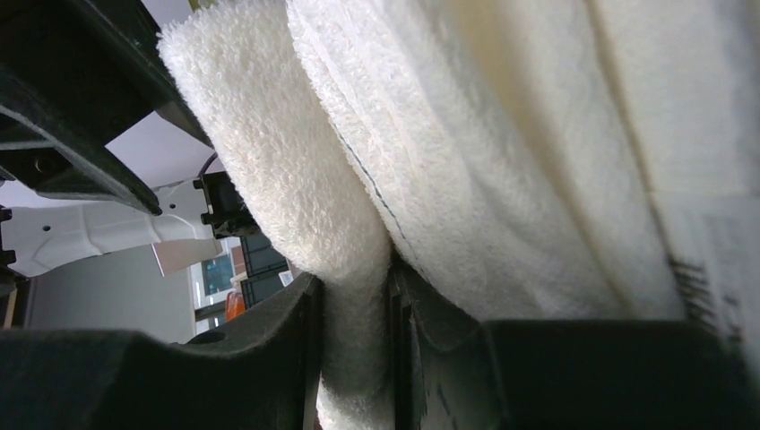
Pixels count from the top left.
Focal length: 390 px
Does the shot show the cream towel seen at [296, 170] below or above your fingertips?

above

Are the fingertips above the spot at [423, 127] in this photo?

no

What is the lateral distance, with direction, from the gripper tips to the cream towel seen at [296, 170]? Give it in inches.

left: 0.6

